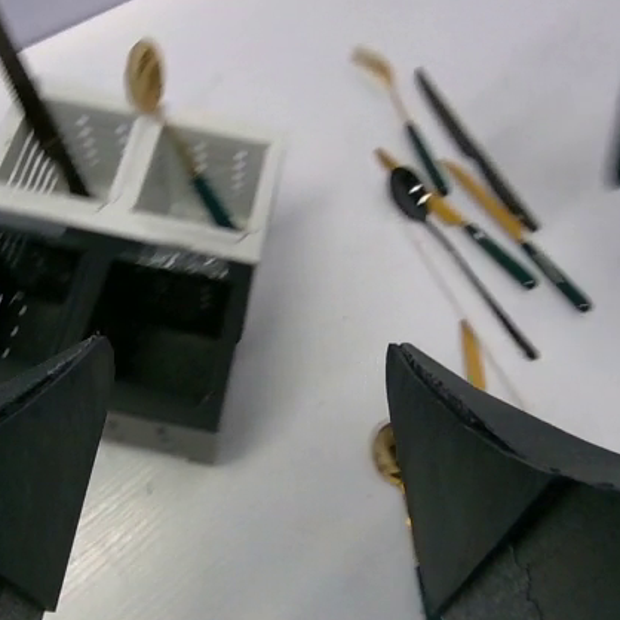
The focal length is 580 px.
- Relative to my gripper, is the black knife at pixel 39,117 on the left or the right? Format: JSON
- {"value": "left"}
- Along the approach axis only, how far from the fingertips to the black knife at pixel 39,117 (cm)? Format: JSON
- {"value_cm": 25}
